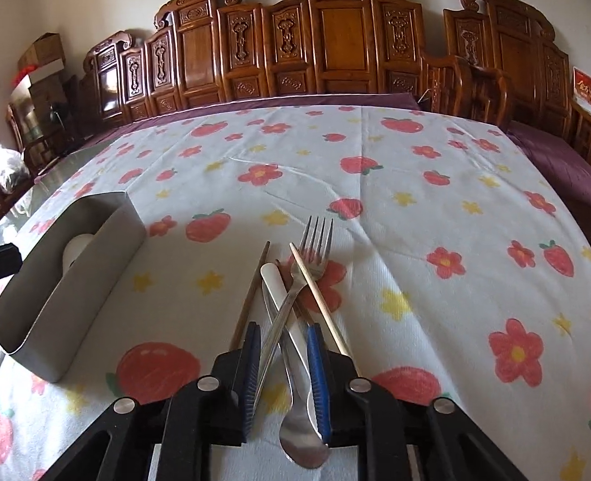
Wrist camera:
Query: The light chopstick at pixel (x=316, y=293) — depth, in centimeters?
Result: 19.4 cm.
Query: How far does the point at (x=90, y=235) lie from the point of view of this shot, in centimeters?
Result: 27.4 cm.
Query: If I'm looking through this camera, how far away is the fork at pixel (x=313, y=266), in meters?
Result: 0.220 m.
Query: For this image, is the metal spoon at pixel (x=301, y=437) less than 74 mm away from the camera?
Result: No.
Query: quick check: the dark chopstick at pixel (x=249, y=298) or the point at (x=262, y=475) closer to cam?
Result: The point at (x=262, y=475).
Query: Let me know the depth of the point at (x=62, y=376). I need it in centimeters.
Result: 15.4 cm.
